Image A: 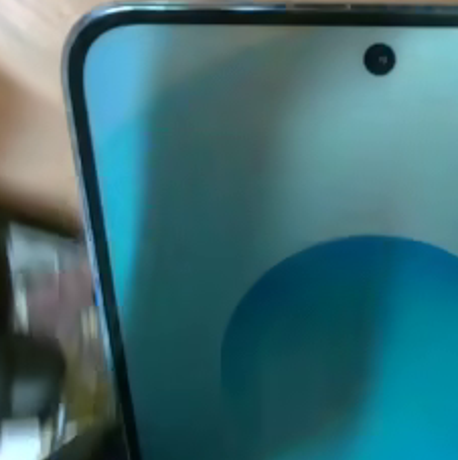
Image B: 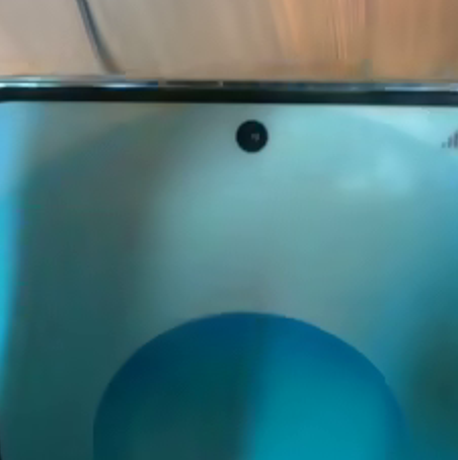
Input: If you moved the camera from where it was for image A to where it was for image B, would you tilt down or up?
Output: Up
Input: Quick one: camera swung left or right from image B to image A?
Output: Left
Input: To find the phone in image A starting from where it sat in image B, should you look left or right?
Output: Right
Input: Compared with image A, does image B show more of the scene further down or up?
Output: Up
